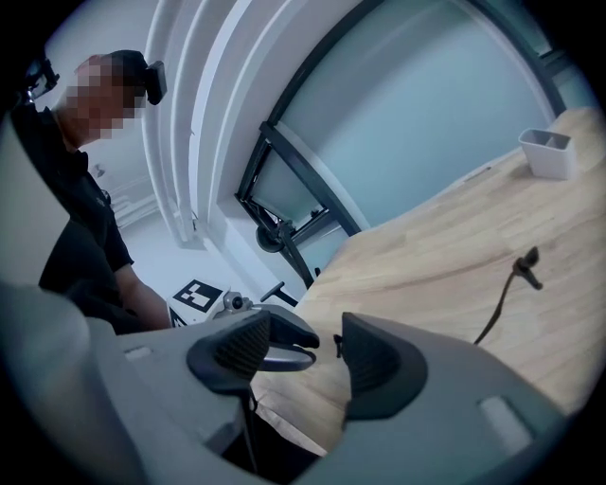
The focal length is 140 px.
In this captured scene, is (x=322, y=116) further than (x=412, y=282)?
Yes

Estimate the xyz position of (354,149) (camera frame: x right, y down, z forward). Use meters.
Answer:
(0.348, -0.623, 0.847)

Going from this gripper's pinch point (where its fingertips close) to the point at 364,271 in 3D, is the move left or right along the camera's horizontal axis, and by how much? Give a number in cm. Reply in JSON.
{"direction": "right", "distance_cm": 19.4}

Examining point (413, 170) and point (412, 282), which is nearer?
point (412, 282)

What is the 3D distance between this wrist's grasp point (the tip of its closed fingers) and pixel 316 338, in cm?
9.0

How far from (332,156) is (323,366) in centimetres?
114.1

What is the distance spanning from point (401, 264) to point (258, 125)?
1366mm

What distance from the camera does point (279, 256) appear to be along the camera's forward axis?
5.819 ft

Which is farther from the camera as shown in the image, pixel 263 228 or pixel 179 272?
pixel 179 272

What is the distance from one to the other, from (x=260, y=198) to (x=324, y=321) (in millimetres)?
1691

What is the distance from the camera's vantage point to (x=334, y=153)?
935mm

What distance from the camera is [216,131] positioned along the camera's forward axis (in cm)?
94.1

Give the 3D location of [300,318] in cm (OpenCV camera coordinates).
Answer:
(-0.4, 11.2, 19.0)

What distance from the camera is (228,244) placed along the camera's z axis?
2.002 meters

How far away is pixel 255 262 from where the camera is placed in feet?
5.763

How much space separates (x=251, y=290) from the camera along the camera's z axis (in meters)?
2.182

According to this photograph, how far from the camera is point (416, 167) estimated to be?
698 millimetres

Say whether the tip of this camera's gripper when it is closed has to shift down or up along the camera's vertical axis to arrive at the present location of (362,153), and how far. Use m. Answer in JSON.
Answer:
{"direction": "up", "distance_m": 0.638}

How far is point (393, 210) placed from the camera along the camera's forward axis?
0.925m

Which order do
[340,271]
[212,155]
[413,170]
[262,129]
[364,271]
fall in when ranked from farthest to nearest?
[212,155]
[262,129]
[413,170]
[340,271]
[364,271]

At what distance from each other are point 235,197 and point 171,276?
1.722 metres

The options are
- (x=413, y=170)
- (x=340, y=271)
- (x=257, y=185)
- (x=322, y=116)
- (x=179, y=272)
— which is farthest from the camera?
(x=179, y=272)

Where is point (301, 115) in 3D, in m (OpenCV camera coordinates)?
(-0.014, -0.955, 0.883)

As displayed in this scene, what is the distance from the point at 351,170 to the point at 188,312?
1108mm

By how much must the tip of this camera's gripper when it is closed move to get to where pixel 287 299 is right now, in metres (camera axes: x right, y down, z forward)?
(-0.131, 0.454, 1.061)

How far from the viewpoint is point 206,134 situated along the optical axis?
0.905 m

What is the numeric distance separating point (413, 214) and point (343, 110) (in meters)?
0.827
